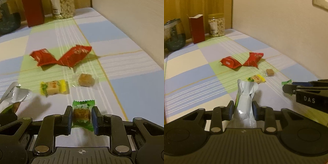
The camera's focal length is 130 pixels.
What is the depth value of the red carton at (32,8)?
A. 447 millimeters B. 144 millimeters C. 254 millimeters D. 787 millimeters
A.
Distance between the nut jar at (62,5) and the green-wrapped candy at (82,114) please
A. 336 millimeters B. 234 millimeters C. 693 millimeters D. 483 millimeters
D.
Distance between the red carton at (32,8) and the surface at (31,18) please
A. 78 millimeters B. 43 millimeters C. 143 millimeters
B.
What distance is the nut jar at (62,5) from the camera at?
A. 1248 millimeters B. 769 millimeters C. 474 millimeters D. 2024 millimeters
C.
